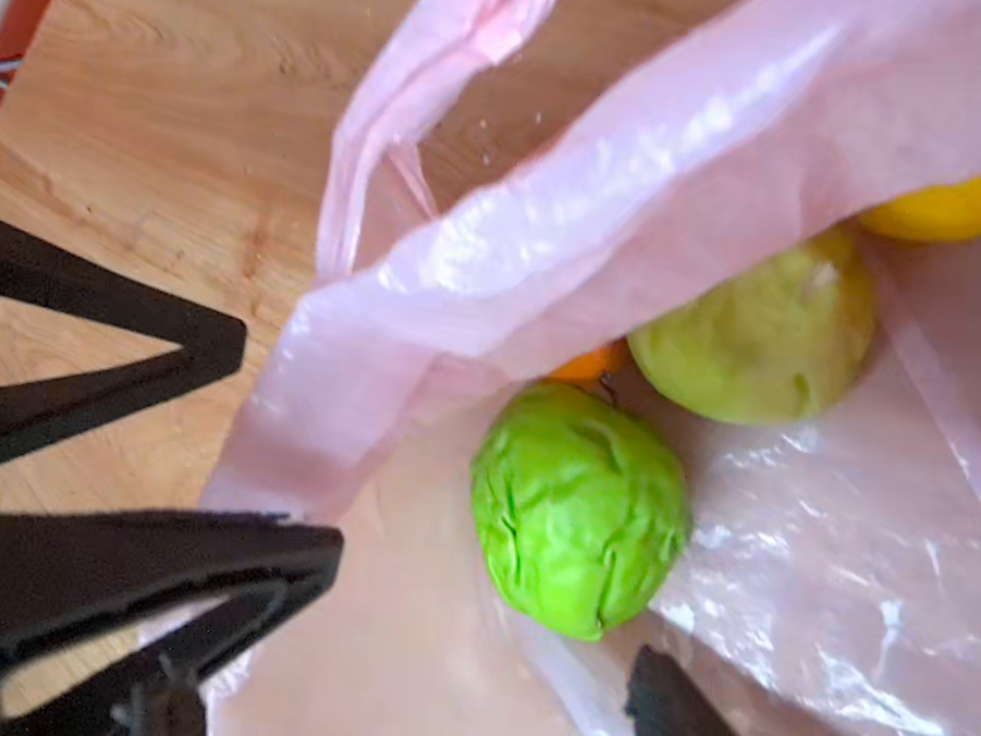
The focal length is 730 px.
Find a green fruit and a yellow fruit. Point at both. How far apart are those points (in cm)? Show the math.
Green fruit: at (577, 480), depth ≈ 21.0 cm
Yellow fruit: at (947, 212), depth ≈ 19.8 cm
Offset across the image ≈ 12.1 cm
Depth offset = 21.0 - 19.8 = 1.2 cm
Total distance = sqrt(offset across the image^2 + depth offset^2) = sqrt(12.1^2 + 1.2^2) = 12.2 cm
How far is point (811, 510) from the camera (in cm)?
23.3
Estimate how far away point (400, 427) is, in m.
0.15
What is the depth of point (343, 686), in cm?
29.6
